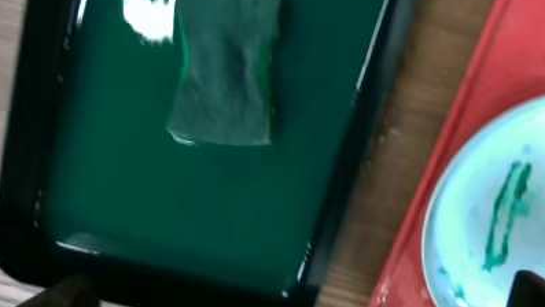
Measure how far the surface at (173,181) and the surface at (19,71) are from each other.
0.103 m
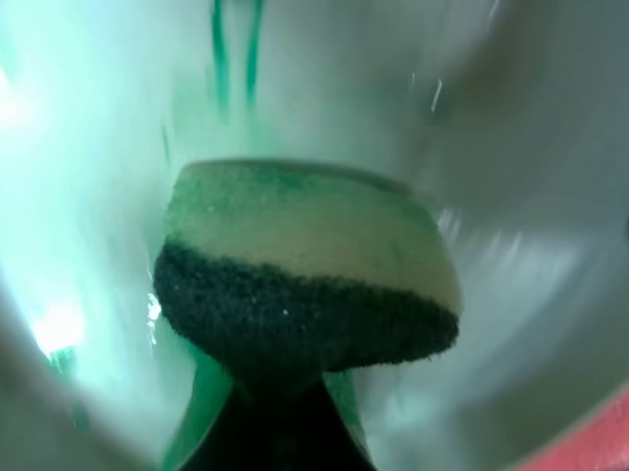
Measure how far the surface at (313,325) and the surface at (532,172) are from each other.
0.067 m
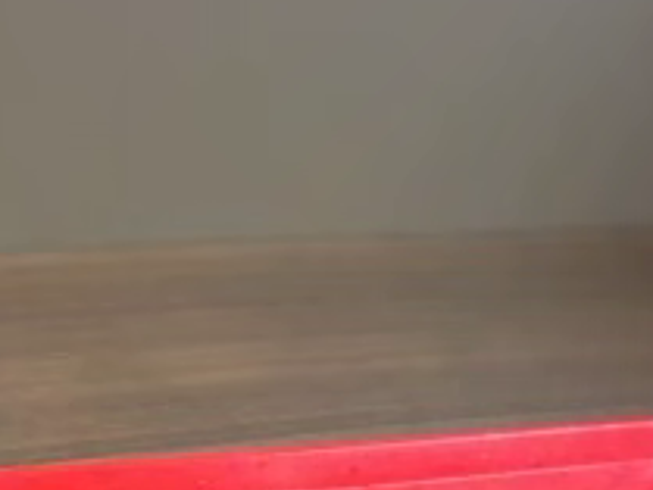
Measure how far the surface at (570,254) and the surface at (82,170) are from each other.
0.345 m
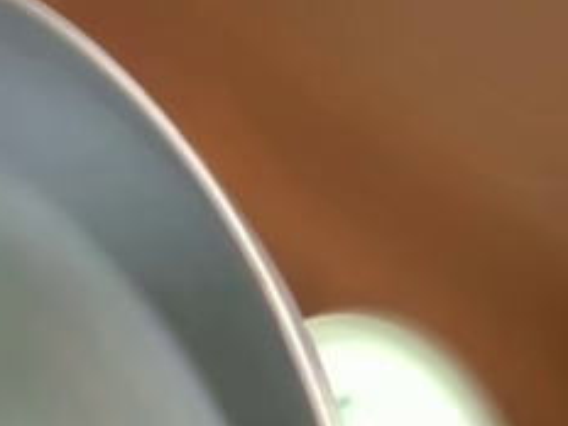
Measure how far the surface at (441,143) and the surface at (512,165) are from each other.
0.059 m
